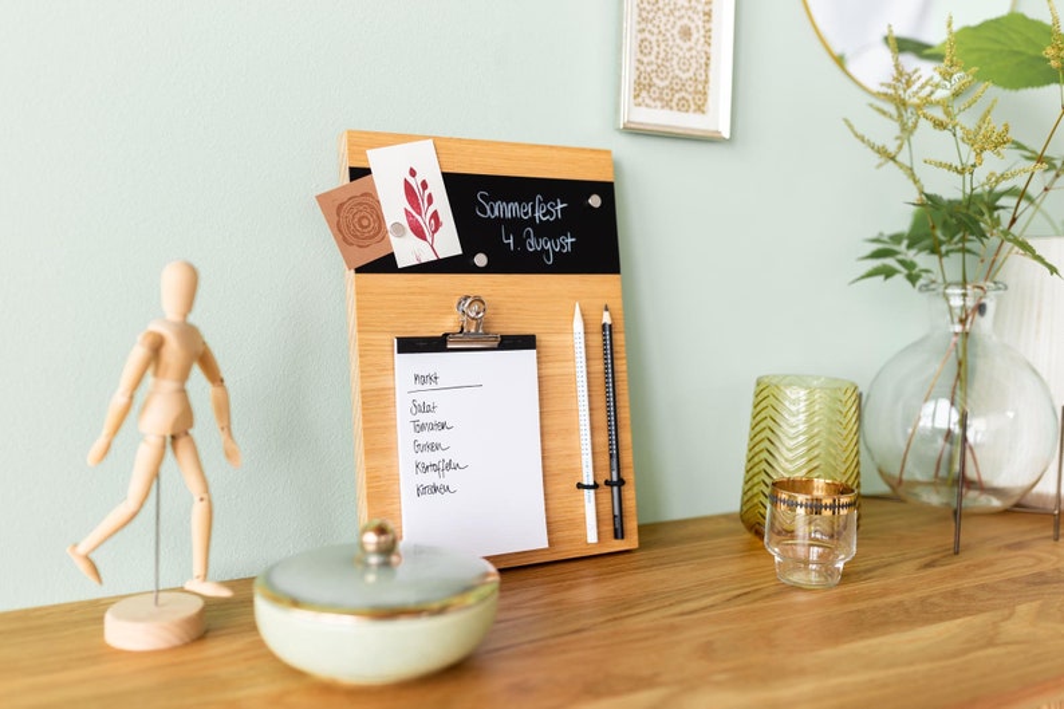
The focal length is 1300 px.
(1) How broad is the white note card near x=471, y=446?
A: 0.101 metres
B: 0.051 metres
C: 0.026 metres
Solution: A
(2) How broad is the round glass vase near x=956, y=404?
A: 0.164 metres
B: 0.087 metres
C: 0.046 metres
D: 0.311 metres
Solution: A
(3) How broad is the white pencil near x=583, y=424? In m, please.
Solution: 0.006 metres
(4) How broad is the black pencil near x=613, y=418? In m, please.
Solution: 0.006 metres
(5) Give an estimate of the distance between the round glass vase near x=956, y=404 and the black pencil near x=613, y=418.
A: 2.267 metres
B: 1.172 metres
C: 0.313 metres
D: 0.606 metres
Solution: C
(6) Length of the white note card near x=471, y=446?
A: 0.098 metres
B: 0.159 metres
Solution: B
